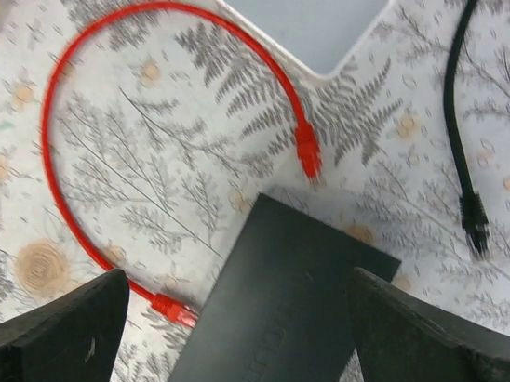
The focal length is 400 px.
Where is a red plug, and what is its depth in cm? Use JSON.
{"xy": [307, 143], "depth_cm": 26.3}
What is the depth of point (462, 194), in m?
0.27
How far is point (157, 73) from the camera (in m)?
0.28
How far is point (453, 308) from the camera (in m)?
0.27
